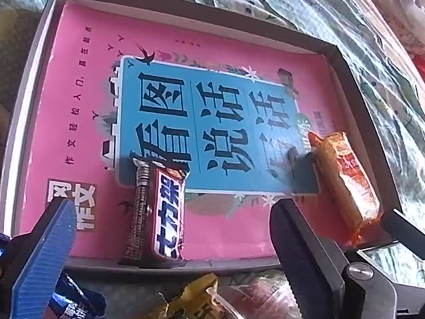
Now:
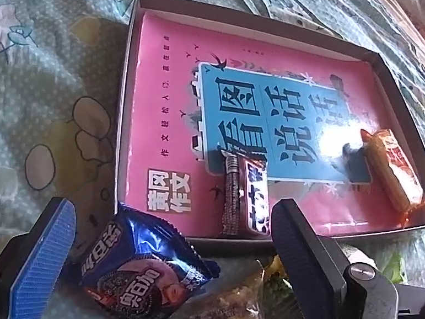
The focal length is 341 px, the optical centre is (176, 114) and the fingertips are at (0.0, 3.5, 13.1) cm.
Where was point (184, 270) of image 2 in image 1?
[62, 306]
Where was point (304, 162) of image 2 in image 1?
[237, 171]
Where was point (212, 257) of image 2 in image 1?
[106, 287]
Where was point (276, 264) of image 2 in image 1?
[188, 296]
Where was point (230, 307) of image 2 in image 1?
out of view
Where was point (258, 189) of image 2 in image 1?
[171, 206]
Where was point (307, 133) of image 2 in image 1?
[243, 136]
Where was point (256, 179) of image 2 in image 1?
[169, 193]
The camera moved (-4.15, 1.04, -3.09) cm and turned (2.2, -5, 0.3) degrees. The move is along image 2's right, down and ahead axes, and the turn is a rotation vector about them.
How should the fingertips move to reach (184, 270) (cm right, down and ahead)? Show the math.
In image 1: (62, 306)
Lens distortion: too large to triangulate
Depth by eye ~ 15.4 cm
Right of the camera ~ 0.4 cm
Down from the camera ~ 7.6 cm
Offset = (right, down, depth) - fingertips = (0.4, 7.6, 15.4) - (0.0, 3.5, 13.1) = (0.4, 4.1, 2.3) cm
Would closing now pinch that exact spot? no
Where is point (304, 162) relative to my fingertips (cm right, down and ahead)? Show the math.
In image 1: (237, 171)
Lens distortion: too large to triangulate
Depth by eye ~ 27.1 cm
Right of the camera ~ 10.8 cm
Down from the camera ~ 4.1 cm
Offset = (right, down, depth) - fingertips = (10.8, 4.1, 27.1) - (0.0, 3.5, 13.1) = (10.8, 0.6, 14.0) cm
Would closing now pinch that exact spot? no
